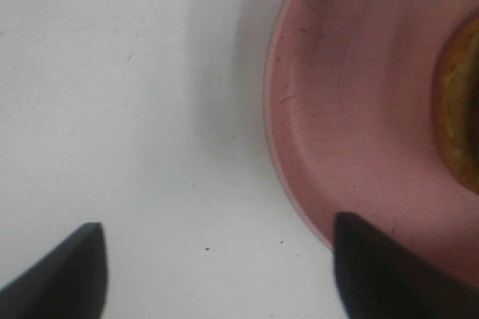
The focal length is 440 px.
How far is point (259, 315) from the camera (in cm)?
25.0
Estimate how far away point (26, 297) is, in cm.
8.0
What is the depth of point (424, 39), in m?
0.219
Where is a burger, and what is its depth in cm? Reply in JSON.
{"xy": [464, 107], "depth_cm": 20.4}
